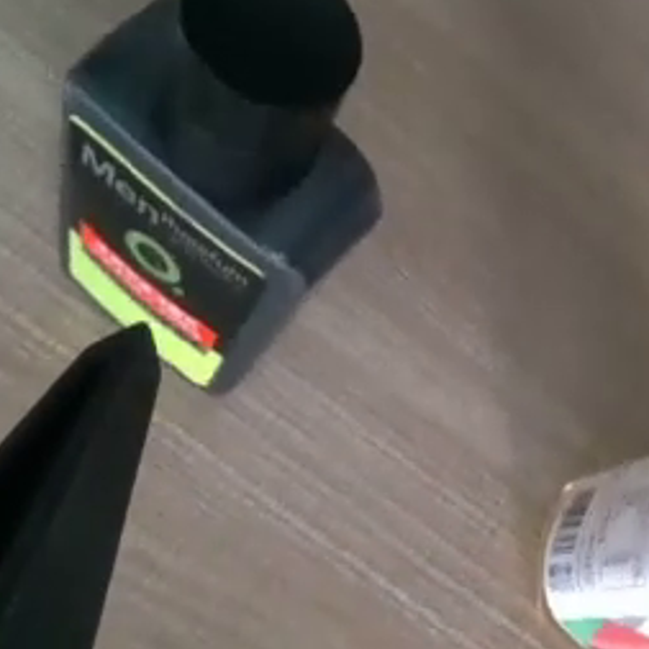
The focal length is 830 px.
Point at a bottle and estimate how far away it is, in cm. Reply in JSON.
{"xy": [221, 185], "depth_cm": 15.4}
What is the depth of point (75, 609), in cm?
8.6
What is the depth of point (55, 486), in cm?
8.3
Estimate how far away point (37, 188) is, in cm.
23.3
